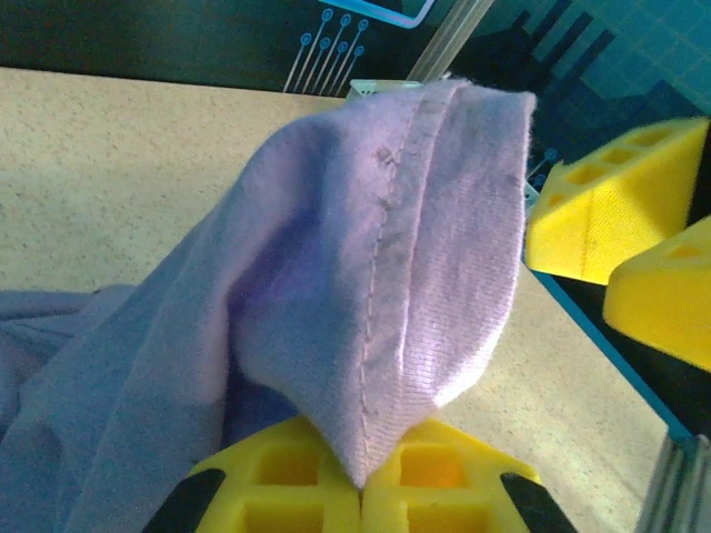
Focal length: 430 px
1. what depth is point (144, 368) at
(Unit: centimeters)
9.3 cm.
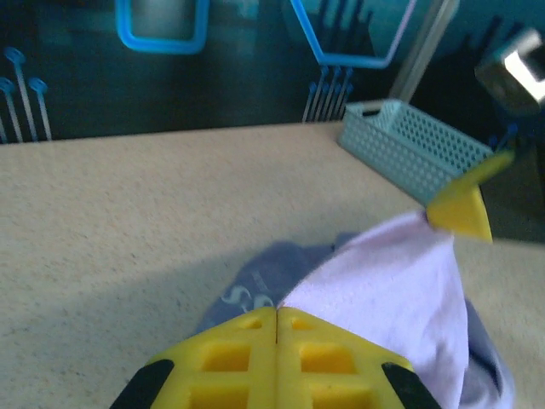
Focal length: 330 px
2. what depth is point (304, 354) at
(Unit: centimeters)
7.0 cm.
